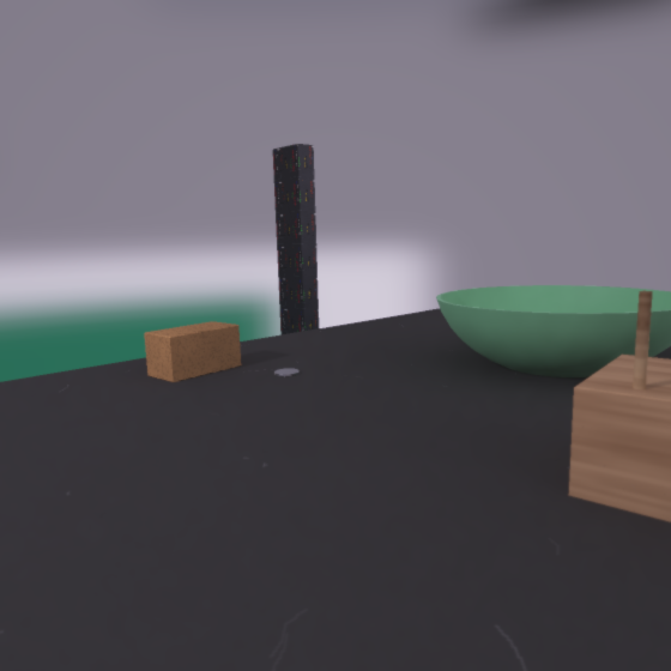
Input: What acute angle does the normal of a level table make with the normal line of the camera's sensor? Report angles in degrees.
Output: 80
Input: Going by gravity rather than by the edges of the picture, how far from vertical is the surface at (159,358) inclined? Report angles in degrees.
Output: 0
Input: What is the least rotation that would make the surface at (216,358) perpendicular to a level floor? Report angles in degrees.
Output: 0
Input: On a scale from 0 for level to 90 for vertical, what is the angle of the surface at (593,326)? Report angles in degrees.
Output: 69
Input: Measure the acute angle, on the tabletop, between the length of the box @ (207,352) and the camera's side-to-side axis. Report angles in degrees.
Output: 49
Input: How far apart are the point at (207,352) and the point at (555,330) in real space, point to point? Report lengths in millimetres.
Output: 253
